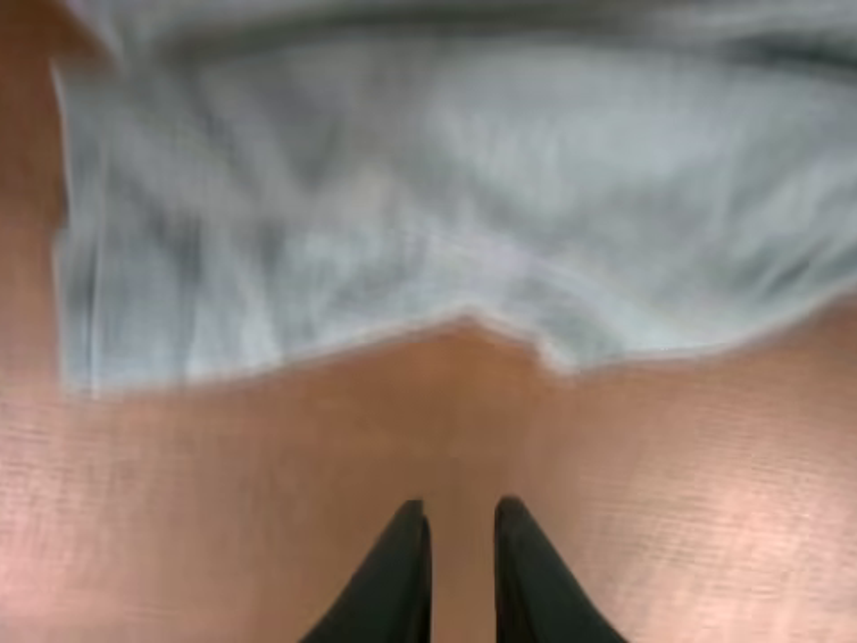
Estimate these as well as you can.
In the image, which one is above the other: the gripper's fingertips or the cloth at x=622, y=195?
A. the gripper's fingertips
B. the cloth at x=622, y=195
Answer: B. the cloth at x=622, y=195
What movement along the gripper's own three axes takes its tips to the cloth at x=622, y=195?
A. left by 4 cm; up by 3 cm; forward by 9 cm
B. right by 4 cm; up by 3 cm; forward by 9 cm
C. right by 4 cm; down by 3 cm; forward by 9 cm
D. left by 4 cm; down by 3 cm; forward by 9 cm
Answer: B. right by 4 cm; up by 3 cm; forward by 9 cm
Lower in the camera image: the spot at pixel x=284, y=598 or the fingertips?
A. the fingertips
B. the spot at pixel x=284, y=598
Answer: B. the spot at pixel x=284, y=598
